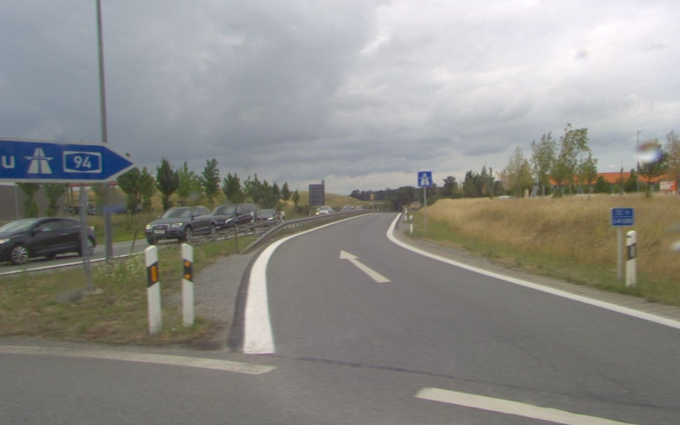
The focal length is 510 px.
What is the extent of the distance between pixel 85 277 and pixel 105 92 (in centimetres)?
402

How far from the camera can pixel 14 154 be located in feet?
30.6

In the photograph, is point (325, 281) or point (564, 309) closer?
point (564, 309)

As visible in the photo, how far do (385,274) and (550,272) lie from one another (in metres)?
3.50

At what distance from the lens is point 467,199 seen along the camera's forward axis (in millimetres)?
53471

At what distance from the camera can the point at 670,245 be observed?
1315 cm

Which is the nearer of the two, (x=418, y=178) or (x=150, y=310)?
(x=150, y=310)

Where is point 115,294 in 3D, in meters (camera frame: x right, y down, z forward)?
(-4.15, 1.47, 9.70)

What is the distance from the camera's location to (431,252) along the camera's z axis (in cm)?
1579

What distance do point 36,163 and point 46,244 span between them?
8657 mm

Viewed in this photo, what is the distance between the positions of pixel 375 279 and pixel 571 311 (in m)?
4.07

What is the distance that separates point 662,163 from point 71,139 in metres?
40.3

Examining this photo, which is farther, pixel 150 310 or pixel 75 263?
pixel 75 263

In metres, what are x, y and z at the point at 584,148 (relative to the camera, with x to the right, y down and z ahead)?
(16.96, -4.24, 33.95)

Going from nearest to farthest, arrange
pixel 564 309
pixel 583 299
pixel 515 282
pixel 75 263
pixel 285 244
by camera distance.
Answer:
pixel 564 309 → pixel 583 299 → pixel 515 282 → pixel 75 263 → pixel 285 244

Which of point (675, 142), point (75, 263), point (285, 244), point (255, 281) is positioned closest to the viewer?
point (255, 281)

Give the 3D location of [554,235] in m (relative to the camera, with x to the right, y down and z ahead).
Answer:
(8.16, 0.87, 18.72)

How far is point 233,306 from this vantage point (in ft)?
25.6

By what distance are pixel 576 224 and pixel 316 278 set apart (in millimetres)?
13424

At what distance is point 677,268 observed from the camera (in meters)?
11.2

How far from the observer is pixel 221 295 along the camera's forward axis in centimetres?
882

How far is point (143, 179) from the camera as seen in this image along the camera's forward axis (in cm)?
4726

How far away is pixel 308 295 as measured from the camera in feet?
28.0
